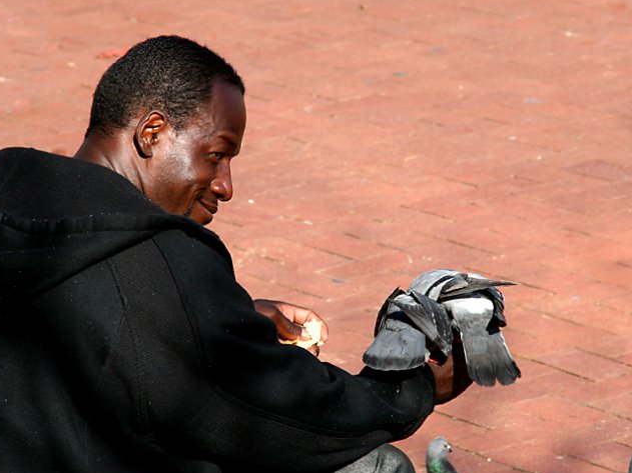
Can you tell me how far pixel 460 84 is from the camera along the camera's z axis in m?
13.9

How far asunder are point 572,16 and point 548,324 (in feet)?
23.7

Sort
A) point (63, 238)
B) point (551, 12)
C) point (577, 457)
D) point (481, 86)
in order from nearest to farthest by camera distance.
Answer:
1. point (63, 238)
2. point (577, 457)
3. point (481, 86)
4. point (551, 12)

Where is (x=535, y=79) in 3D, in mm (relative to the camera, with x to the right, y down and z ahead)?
(1159, -831, 14027)

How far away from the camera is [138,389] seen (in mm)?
3960

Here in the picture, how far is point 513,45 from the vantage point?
15.1 meters

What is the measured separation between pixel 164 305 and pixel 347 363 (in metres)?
4.77

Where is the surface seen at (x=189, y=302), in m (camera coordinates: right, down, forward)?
(-0.19, 0.10, 3.99)

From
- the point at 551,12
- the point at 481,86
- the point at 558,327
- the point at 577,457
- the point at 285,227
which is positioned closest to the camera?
the point at 577,457

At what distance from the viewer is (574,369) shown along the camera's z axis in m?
8.60

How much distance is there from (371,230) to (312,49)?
4644 mm

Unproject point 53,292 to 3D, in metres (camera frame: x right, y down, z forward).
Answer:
(-0.40, 0.08, 4.01)

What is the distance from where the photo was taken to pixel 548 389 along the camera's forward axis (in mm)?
8391

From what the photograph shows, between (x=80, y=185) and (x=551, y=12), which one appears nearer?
(x=80, y=185)

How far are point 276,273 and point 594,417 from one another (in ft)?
7.20

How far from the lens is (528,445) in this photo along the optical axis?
7828 mm

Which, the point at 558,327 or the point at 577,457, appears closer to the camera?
the point at 577,457

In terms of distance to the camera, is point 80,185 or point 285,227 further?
point 285,227

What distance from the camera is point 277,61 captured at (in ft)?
48.6

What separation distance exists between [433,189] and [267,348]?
24.2ft

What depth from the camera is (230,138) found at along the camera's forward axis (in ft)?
15.0

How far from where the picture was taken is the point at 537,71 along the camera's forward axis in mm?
14277

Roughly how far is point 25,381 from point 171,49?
0.77 metres
